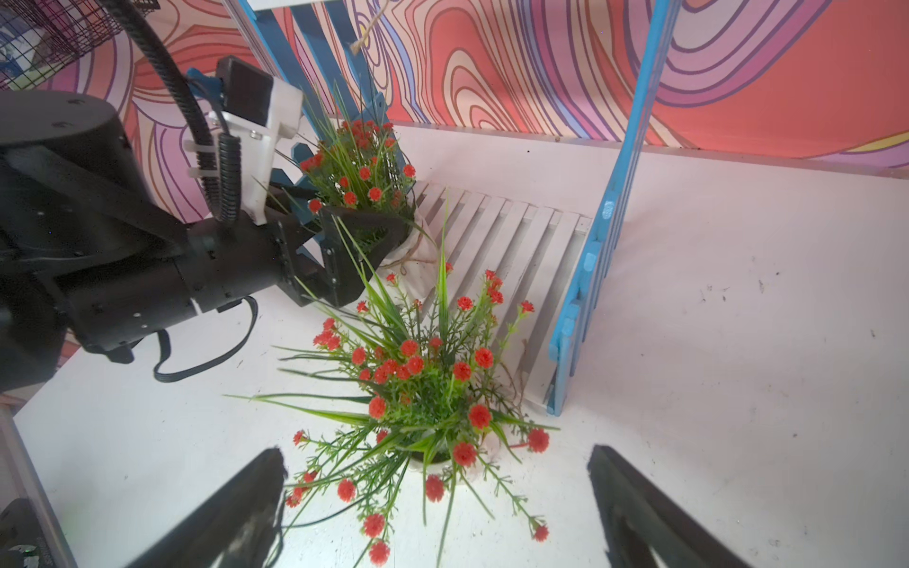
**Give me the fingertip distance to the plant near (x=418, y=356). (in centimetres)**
8.1 cm

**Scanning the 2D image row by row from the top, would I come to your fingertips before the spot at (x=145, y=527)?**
yes

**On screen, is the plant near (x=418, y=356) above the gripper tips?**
yes

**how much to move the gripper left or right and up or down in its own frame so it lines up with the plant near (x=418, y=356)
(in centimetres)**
left 1.5 cm / down 2.3 cm

